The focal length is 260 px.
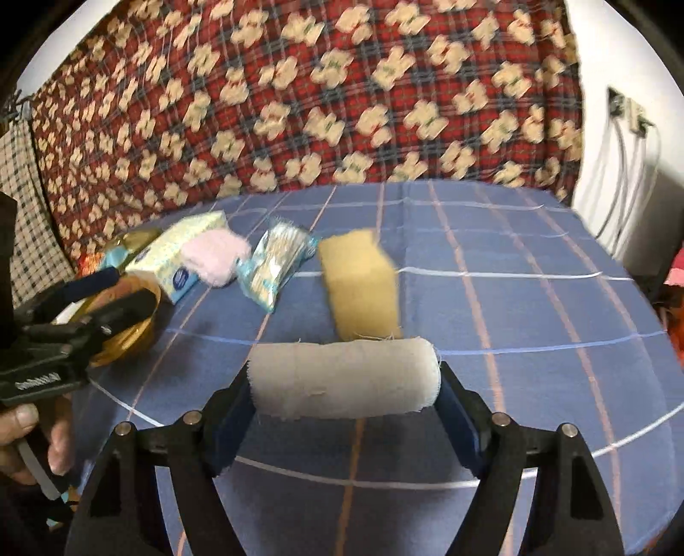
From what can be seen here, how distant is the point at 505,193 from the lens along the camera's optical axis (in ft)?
1.256

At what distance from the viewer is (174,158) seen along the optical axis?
0.435m

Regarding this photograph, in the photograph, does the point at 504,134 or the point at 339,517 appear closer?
the point at 339,517

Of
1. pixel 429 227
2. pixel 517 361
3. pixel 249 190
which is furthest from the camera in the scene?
pixel 249 190

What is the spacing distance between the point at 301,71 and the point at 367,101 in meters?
0.130

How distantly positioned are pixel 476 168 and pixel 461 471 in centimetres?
48.9

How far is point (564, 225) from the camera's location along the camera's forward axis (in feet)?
0.930

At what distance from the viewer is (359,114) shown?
1.267 ft

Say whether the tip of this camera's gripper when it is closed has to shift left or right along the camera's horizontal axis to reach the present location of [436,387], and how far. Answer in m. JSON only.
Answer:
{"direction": "right", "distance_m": 0.035}

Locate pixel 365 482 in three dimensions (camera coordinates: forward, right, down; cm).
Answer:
(11.2, 1.1, 9.9)

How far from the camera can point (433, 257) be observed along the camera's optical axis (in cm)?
25.7

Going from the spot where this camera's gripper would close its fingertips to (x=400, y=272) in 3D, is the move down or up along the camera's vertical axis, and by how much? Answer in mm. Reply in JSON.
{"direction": "up", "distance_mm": 57}

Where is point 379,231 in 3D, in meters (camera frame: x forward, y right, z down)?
(0.311, 0.042, -0.077)

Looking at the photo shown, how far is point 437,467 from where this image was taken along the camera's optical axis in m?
0.112

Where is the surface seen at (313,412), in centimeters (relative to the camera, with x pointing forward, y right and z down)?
(9.5, -1.2, 4.6)

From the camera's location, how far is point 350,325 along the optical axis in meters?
0.164

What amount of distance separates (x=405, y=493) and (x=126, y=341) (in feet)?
0.785

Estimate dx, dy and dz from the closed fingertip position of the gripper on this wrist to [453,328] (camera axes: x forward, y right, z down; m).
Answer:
(0.056, 0.080, -0.011)

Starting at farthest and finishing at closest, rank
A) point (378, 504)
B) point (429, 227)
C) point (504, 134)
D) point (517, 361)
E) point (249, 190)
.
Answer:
point (249, 190), point (504, 134), point (429, 227), point (517, 361), point (378, 504)

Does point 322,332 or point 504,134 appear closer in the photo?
point 322,332

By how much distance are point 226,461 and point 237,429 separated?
0.047 ft

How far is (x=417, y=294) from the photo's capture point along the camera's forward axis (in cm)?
21.9

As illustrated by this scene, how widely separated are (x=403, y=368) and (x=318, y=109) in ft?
1.515

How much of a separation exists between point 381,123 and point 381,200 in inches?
6.10

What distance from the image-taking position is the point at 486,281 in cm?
22.0

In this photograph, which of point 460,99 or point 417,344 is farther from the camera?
point 460,99

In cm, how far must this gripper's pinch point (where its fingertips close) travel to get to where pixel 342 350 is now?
3.0
